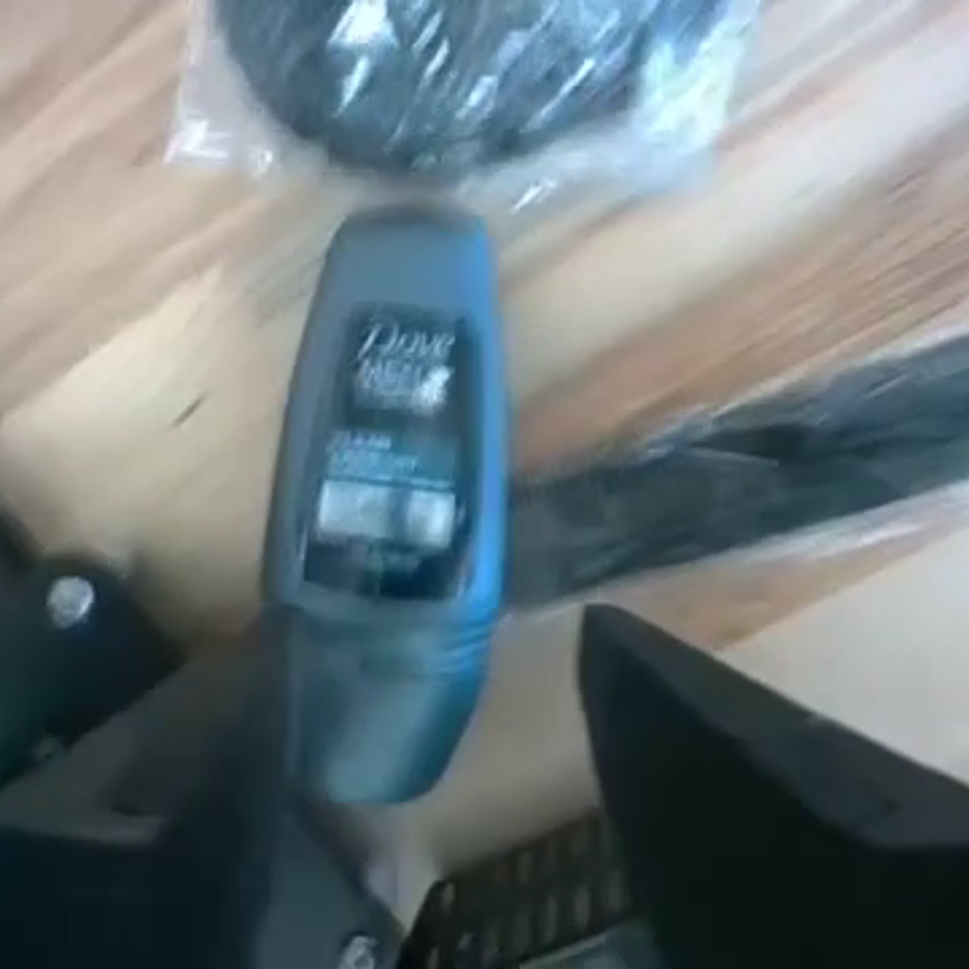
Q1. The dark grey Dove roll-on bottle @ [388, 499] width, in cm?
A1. About 4 cm.

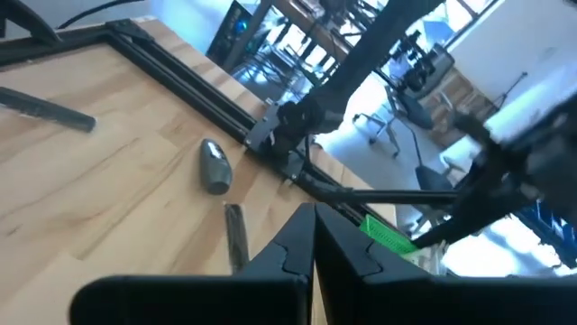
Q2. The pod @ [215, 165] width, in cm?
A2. About 5 cm.

